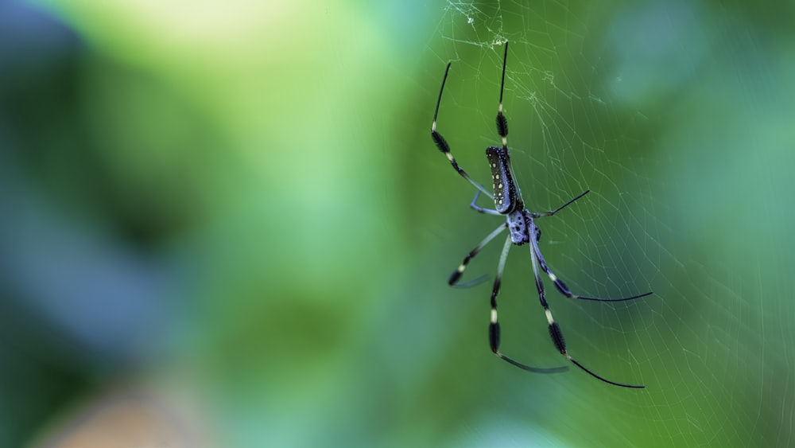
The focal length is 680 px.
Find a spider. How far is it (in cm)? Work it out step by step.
Location: (517, 235)
Edge pixels: (447, 63), (562, 368)
Apparent span = sqrt((562 - 447)^2 + (368 - 63)^2) = 326 px
Actual span ≈ 10.3 cm
Distance from the camera = focal length * actual span / apparent span = 680 * 10.3 / 326 = 21.5 cm
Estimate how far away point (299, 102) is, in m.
0.251
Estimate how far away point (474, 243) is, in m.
0.251
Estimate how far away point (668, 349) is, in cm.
17.8
